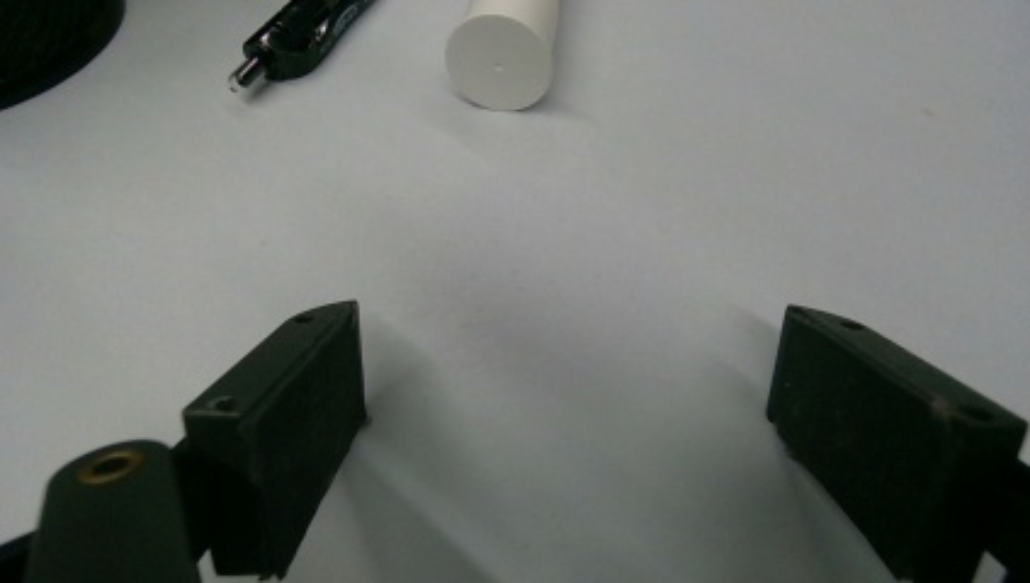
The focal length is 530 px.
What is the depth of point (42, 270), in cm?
10.6
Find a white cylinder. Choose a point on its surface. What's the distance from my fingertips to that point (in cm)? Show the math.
Where the fingertips would meet: at (555, 332), depth: about 11.2 cm
White cylinder: at (501, 42), depth: about 12.3 cm
Ahead = object depth - fingertip depth = 12.3 - 11.2 = 1.1 cm
Right of the fingertips: about -1.2 cm
Down from the fingertips: about -6.7 cm
Straight-line distance = sqrt(ahead^2 + right^2 + down^2) = sqrt(1.1^2 + (-1.2)^2 + (-6.7)^2) = 6.9 cm
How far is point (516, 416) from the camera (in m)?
0.091
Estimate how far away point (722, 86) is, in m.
0.144
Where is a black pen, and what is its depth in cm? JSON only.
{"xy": [287, 47], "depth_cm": 14.1}
